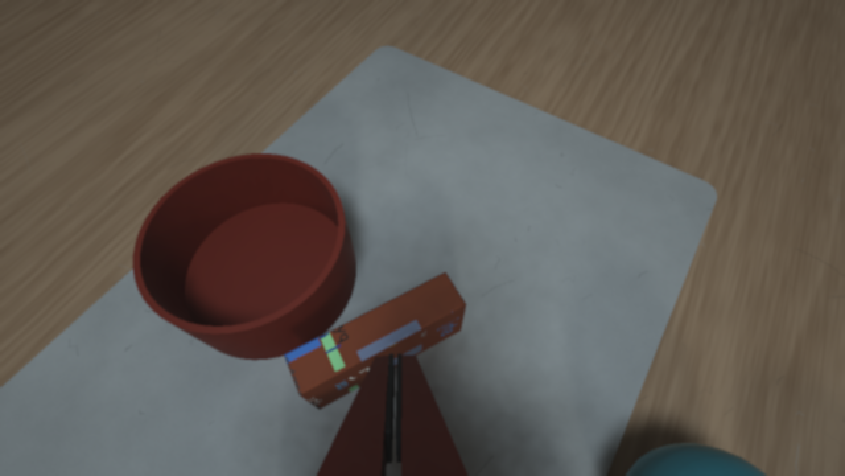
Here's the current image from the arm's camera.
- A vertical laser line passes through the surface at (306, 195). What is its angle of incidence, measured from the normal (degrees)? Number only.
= 89
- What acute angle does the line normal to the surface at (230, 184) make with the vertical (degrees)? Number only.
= 89
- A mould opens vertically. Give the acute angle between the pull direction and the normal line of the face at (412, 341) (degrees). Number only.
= 90
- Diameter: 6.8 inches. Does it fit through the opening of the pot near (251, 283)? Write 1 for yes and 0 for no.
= 0
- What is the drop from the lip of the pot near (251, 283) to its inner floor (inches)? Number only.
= 1.7
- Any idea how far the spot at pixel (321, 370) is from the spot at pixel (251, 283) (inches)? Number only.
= 3.5
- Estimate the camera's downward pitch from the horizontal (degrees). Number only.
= 60
